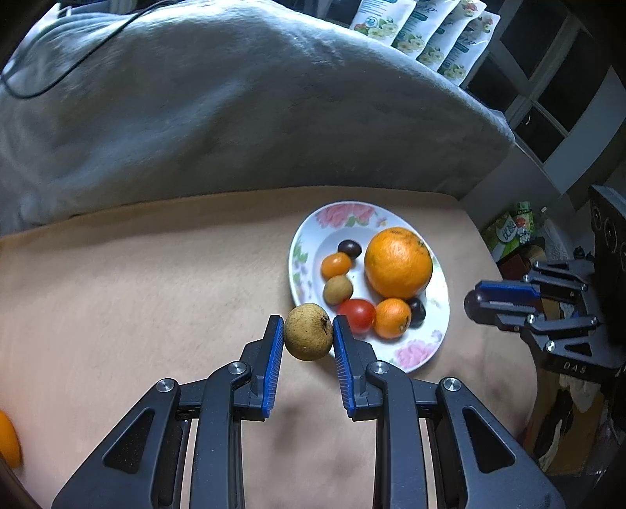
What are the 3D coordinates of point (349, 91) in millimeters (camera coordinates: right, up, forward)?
(35, 141, 164)

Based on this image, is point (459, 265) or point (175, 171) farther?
point (459, 265)

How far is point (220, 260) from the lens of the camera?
0.678 ft

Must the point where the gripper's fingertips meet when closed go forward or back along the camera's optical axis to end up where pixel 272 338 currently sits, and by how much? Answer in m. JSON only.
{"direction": "back", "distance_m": 0.029}

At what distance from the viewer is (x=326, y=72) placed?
0.463 feet

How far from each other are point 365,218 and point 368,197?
4.9cm

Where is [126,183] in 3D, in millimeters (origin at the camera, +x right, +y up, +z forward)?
(-151, 63, 151)

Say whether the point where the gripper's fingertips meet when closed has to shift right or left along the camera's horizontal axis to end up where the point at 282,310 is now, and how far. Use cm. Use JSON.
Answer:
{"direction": "left", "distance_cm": 2.1}

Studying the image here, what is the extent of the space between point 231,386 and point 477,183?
0.49 metres

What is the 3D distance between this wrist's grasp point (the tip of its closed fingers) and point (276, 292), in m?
0.08

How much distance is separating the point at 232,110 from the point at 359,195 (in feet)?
0.62

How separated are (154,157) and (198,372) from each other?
0.17m

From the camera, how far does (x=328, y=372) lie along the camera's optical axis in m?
0.19

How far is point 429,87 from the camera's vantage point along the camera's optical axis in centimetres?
17.3

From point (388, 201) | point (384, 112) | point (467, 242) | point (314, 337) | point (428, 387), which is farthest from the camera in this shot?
point (467, 242)

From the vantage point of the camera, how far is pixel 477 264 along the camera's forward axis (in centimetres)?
32.4

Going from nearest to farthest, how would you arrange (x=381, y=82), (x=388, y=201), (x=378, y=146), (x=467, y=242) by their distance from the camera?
1. (x=381, y=82)
2. (x=378, y=146)
3. (x=388, y=201)
4. (x=467, y=242)

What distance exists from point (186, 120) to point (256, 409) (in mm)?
180

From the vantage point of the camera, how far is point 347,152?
9.12 inches

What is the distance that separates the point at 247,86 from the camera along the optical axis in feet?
0.44

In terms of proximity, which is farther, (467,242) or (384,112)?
(467,242)

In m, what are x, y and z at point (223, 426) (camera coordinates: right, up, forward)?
(-0.024, -0.047, 0.052)

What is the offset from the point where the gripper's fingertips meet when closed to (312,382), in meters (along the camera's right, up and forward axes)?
(0.004, -0.066, 0.048)

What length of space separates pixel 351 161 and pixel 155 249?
22.1 centimetres

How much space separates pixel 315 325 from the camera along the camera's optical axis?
0.11m

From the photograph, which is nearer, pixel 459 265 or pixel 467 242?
pixel 459 265

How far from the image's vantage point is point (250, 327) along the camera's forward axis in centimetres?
18.8
